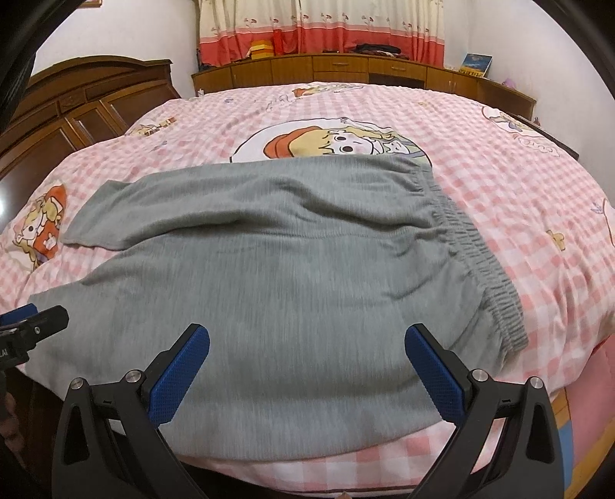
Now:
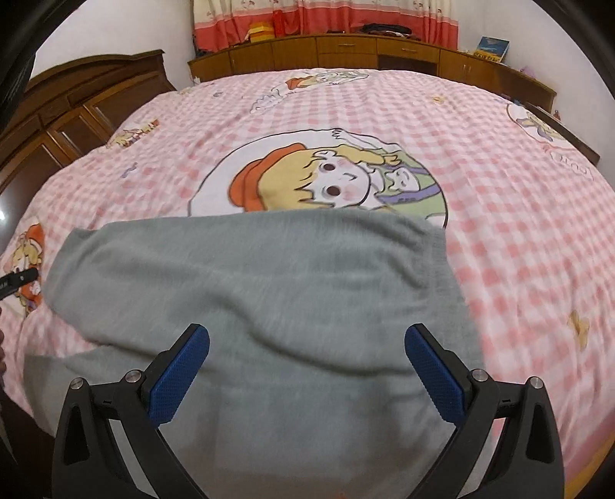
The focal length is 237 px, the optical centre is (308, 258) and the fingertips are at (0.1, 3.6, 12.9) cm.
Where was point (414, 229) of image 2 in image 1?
[409, 163]
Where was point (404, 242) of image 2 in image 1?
[402, 171]
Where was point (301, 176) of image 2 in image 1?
[321, 142]
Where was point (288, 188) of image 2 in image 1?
[313, 148]
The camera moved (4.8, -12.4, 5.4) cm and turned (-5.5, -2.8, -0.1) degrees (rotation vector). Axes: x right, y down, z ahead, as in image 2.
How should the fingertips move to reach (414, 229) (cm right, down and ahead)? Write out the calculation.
In image 1: (409, 163)
Lens distortion: too large to triangulate
Estimated depth: about 20.3 cm
Right of the camera: about 9.9 cm
Down from the camera: about -2.6 cm
Offset = (right, down, depth) - fingertips = (9.9, -2.6, 20.3) - (0.1, 3.6, 12.9) = (9.8, -6.2, 7.4) cm
Between the fingers? no
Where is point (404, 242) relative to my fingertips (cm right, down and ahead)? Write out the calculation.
In image 1: (402, 171)
Lens distortion: too large to triangulate
Estimated depth: about 20.1 cm
Right of the camera: about 8.7 cm
Down from the camera: about -1.5 cm
Offset = (right, down, depth) - fingertips = (8.7, -1.5, 20.1) - (0.1, 3.6, 12.9) = (8.6, -5.1, 7.2) cm
Between the fingers? no
